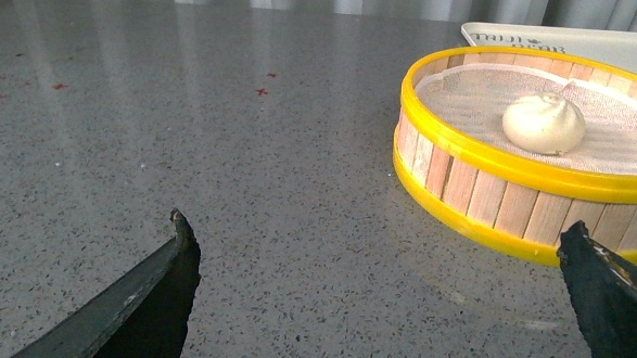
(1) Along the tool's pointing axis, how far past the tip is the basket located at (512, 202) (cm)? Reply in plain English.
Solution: Depth-wise, along the approach, the basket located at (512, 202) lies in front of the fingers by 12.6 centimeters.
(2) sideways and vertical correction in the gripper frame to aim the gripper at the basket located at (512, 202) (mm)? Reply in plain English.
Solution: In the gripper frame, pointing the fingers straight at the basket located at (512, 202) calls for a shift of 93 millimeters right and 80 millimeters down.
